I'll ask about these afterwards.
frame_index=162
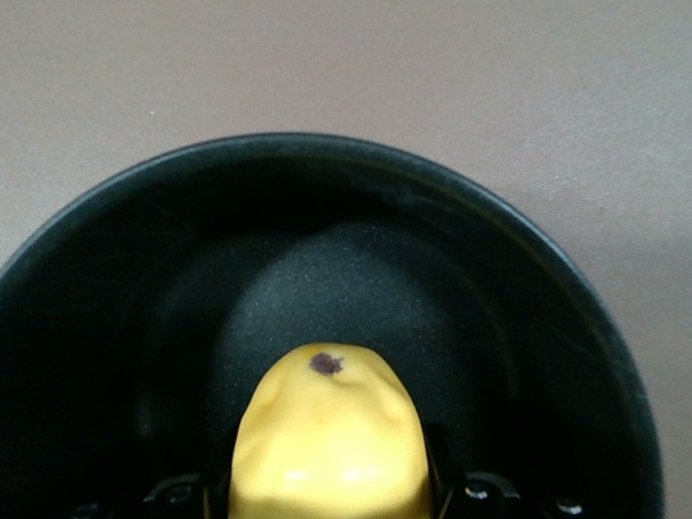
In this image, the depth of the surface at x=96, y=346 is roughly 7 inches.
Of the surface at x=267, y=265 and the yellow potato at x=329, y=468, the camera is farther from the surface at x=267, y=265.
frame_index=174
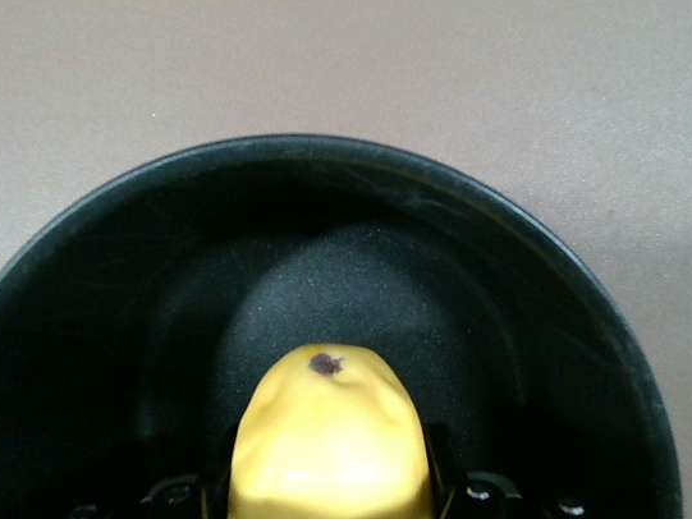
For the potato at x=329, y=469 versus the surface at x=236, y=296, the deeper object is the surface at x=236, y=296.
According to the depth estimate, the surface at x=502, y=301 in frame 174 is 7 inches from the camera.
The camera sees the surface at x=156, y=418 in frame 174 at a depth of 8 inches.
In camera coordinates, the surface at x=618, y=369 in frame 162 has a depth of 4 inches.
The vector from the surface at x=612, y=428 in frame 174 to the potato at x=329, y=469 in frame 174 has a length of 3 inches.
